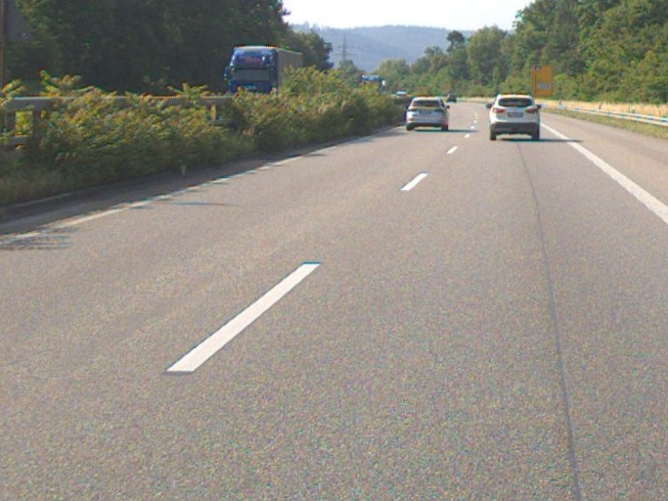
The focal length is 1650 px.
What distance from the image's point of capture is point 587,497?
21.1ft

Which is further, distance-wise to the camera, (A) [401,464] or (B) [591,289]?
(B) [591,289]

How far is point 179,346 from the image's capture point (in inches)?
412

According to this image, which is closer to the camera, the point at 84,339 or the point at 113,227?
the point at 84,339

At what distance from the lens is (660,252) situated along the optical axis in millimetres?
16693

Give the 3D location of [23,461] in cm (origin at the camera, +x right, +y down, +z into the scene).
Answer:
(-128, 83, 728)

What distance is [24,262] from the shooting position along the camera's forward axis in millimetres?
15782

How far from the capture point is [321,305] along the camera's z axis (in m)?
12.5

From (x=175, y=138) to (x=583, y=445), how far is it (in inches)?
955

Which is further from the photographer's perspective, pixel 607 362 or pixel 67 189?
pixel 67 189

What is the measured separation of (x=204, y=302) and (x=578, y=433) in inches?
216

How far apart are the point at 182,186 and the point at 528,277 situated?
14.9 metres

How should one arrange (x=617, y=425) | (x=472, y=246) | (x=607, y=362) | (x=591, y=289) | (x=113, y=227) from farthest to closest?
(x=113, y=227)
(x=472, y=246)
(x=591, y=289)
(x=607, y=362)
(x=617, y=425)

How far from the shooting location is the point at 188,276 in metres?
14.5

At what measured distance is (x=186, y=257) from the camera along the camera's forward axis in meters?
16.2

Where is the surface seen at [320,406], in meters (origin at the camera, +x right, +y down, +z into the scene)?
(-0.06, 0.73, 8.38)

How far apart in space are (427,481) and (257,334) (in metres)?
4.19

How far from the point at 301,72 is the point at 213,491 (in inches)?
1980

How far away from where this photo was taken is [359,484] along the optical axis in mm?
6791

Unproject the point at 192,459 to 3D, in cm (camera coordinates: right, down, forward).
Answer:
(-58, 84, 727)

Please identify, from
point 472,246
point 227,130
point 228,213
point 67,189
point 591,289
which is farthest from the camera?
point 227,130

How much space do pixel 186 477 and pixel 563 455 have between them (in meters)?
1.63

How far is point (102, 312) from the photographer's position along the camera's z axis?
40.1 feet
